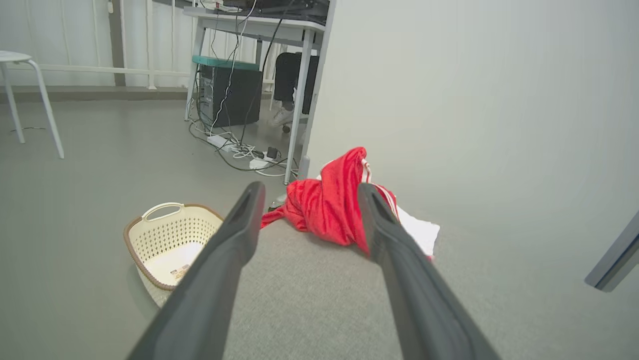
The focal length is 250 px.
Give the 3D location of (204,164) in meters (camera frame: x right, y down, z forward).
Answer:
(-0.654, -0.048, 1.391)

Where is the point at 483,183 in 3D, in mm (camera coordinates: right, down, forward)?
(495, 30, 727)

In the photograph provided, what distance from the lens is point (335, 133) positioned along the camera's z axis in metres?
0.991

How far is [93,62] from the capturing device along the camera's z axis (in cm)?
206.6

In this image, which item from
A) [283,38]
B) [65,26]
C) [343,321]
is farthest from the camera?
[65,26]

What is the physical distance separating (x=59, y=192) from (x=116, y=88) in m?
1.769

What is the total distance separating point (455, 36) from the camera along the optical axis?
2.231 feet

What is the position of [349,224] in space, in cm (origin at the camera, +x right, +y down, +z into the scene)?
(4.6, 7.7, 37.2)

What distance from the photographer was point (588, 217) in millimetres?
601

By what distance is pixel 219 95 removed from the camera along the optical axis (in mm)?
1813

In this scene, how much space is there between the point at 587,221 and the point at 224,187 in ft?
4.325

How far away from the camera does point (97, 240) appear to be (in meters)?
0.784

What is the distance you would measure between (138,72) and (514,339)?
9.816 feet

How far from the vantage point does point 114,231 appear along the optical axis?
0.836 meters

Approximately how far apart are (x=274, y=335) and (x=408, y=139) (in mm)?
729

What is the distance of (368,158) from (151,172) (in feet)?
3.601

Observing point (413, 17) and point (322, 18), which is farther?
point (322, 18)

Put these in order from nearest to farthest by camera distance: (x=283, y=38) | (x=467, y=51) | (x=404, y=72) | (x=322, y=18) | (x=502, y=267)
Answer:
1. (x=502, y=267)
2. (x=467, y=51)
3. (x=404, y=72)
4. (x=322, y=18)
5. (x=283, y=38)

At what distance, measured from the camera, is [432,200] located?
0.829 metres

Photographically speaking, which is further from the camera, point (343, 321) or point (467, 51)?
point (467, 51)

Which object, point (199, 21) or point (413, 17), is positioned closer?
point (413, 17)

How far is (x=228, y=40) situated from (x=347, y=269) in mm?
2333

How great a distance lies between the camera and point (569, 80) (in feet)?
1.851
